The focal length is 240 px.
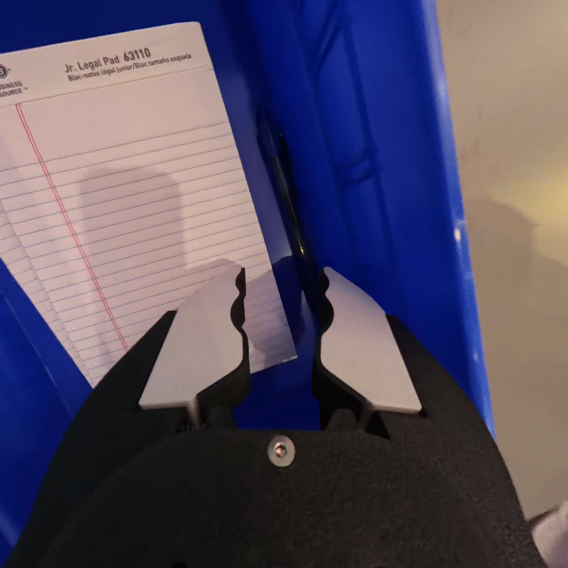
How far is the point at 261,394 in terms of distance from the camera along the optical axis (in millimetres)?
175

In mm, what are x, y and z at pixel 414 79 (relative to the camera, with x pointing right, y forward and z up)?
(35, 64, 55)

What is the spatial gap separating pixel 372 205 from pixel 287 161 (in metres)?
0.076

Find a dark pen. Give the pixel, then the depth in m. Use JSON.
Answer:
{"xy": [285, 196], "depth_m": 0.148}

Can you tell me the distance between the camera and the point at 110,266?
0.469ft

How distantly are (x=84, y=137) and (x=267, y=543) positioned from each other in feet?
0.612

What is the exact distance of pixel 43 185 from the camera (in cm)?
13.1

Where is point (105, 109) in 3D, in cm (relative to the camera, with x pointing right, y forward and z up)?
(-9.8, 13.0, 9.6)

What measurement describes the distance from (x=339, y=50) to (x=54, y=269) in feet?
0.585

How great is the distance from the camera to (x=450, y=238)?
70mm

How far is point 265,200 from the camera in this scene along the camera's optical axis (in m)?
0.152

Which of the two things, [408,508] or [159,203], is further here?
[159,203]

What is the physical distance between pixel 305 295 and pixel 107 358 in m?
0.135

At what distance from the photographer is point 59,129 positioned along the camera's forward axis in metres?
0.128

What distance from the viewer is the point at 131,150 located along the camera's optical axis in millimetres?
135

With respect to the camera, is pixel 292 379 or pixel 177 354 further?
pixel 292 379

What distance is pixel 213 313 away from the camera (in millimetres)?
92

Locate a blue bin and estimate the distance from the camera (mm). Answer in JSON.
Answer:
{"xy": [384, 215], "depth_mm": 90}
